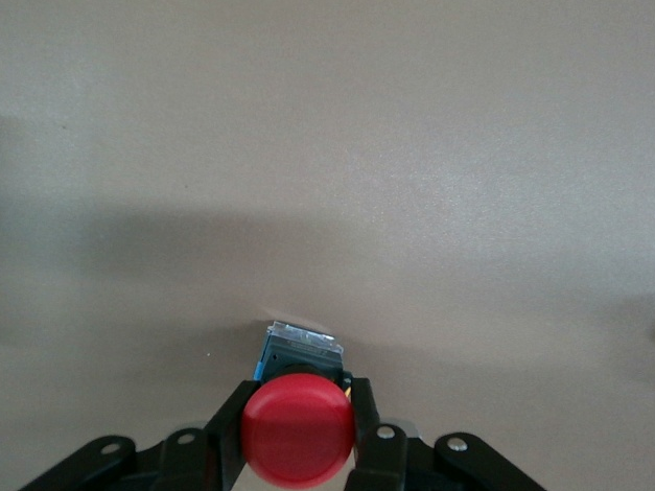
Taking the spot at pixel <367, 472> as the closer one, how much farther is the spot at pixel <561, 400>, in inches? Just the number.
5

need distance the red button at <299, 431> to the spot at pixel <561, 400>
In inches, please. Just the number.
6

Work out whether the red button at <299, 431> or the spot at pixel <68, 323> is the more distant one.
spot at pixel <68, 323>

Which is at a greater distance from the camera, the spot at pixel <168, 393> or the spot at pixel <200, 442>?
spot at pixel <168, 393>

